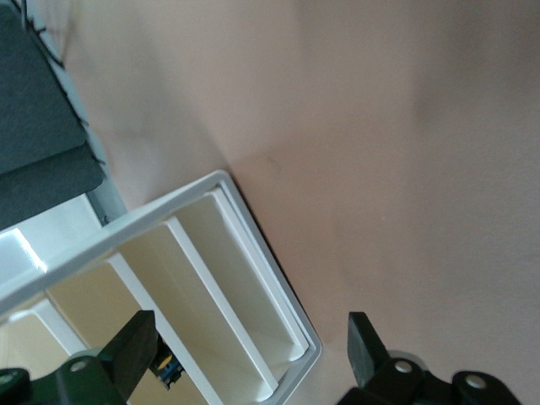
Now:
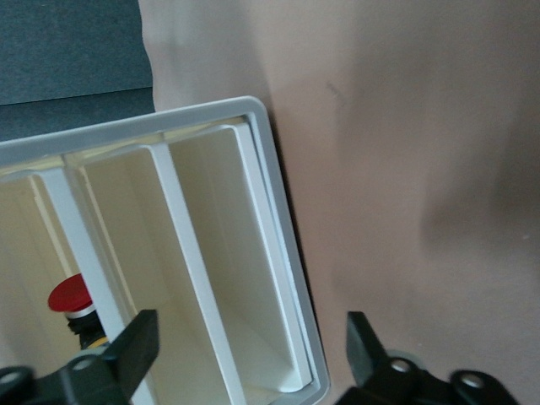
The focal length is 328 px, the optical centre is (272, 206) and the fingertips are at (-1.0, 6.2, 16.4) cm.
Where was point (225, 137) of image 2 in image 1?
[208, 201]
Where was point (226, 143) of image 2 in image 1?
[209, 204]
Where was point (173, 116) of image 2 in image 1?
[176, 198]
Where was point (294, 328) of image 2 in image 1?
[288, 314]
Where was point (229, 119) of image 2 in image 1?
[209, 188]
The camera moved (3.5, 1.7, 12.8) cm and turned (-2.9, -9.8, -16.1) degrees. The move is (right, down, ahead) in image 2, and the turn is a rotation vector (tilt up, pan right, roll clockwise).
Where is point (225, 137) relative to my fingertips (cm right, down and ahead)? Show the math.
Same point in image 1: (208, 201)
Lens distortion: small
Corrected for the turn = (208, 201) rotated by (2.9, 9.8, 16.1) degrees = (270, 175)
Shift in x = 270 - 225 = 45 px
Pixels from centre = 270 - 272 = -2 px
Depth = (focal length * move right - pixels from centre * move ahead) / shift = (328 * 3.5 - (-2) * 12.8) / 45 = (1148 - (-25.6)) / 45 = 1173.6 / 45 = 26.1 cm
Right of the camera = (x - centre x) * depth / focal length = (225 - 272) * 26.1 / 328 = -3.7 cm
Down from the camera = (y - centre y) * depth / focal length = (137 - 206) * 26.1 / 328 = -5.5 cm
Offset = (right, down, depth) - fingertips = (-3.7, -5.5, 26.1) - (-1.0, 6.2, 16.4) = (-2.7, -11.7, 9.7) cm
Between the fingers? no
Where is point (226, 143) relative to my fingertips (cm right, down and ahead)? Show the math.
Same point in image 1: (209, 204)
Lens distortion: small
Corrected for the turn = (209, 204) rotated by (2.9, 9.8, 16.1) degrees = (270, 178)
Shift in x = 270 - 226 = 44 px
Pixels from centre = 270 - 272 = -2 px
Depth = (focal length * move right - pixels from centre * move ahead) / shift = (328 * 3.5 - (-2) * 12.8) / 44 = (1148 - (-25.6)) / 44 = 1173.6 / 44 = 26.7 cm
Right of the camera = (x - centre x) * depth / focal length = (226 - 272) * 26.7 / 328 = -3.7 cm
Down from the camera = (y - centre y) * depth / focal length = (143 - 206) * 26.7 / 328 = -5.1 cm
Offset = (right, down, depth) - fingertips = (-3.7, -5.1, 26.7) - (-1.0, 6.2, 16.4) = (-2.7, -11.3, 10.3) cm
Between the fingers? no
